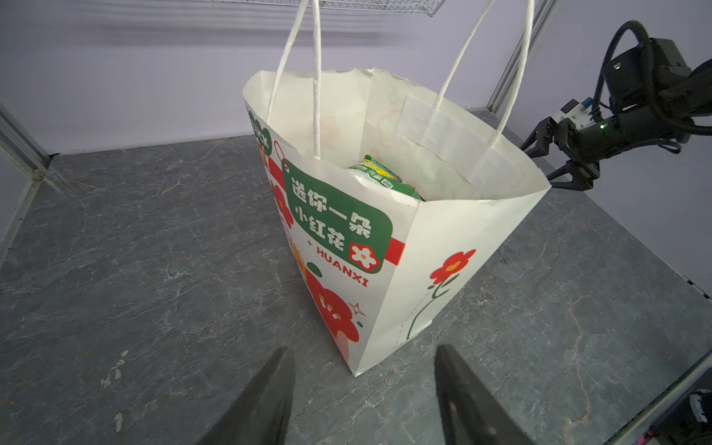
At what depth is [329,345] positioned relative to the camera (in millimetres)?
343

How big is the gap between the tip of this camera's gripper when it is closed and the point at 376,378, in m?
0.28

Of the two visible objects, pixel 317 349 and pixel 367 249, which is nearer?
pixel 367 249

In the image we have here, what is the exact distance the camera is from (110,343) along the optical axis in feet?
1.03

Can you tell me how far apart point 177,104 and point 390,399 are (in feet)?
2.12

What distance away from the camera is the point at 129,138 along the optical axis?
533 millimetres

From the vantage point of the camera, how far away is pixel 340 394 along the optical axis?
0.31m

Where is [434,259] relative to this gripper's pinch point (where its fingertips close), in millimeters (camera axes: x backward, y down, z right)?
(-81, -25, 52)

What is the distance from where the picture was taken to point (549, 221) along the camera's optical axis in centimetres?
55.0

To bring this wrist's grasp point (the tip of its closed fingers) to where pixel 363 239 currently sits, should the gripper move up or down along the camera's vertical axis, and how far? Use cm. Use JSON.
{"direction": "up", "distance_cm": 3.8}

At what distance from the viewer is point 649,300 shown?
1.503 ft

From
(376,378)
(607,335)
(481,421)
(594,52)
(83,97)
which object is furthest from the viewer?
(594,52)

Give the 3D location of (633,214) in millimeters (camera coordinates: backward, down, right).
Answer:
(-595, -10, 652)

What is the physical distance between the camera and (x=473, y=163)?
23.9 centimetres

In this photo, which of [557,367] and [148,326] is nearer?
[148,326]

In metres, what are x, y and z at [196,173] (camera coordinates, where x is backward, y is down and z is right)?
(-0.501, -0.086, -0.330)

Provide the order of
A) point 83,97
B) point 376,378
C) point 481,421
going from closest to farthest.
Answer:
point 481,421
point 376,378
point 83,97

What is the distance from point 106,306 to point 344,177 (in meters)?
0.41

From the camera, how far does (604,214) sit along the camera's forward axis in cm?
58.9

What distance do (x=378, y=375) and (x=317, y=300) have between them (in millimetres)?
135

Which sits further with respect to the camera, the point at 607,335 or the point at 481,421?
the point at 607,335

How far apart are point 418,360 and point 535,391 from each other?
0.16 metres

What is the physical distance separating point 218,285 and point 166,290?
70 millimetres

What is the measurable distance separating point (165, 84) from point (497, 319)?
0.73 m

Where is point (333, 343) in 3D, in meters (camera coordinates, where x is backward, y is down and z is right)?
(-0.346, 0.160, -0.037)

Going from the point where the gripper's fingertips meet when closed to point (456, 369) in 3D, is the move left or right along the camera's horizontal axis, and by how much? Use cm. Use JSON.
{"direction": "right", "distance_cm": 3.1}

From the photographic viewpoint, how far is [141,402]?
28.4 cm
